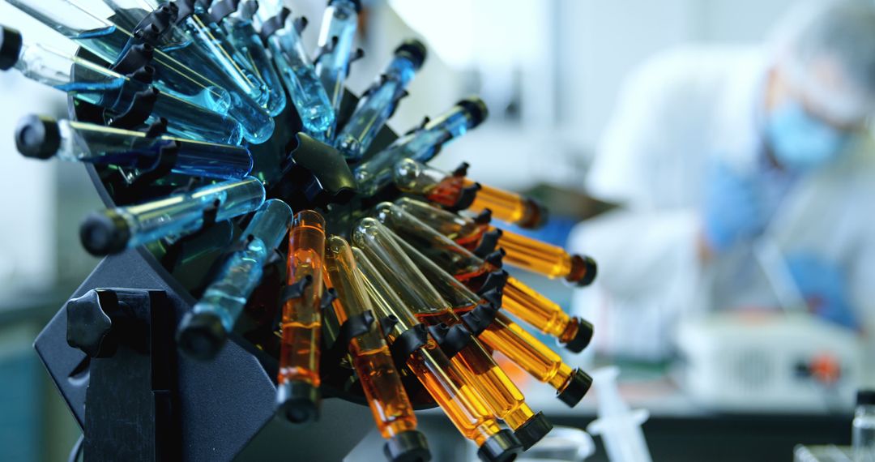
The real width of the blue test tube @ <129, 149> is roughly 17 mm.
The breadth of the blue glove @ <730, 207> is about 108 mm.
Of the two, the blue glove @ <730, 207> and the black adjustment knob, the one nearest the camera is the black adjustment knob.
